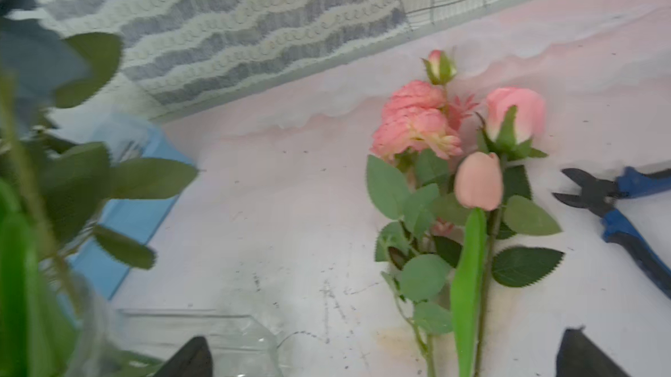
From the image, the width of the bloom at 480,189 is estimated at 3.5 centimetres.
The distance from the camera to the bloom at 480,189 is 28.7 centimetres.
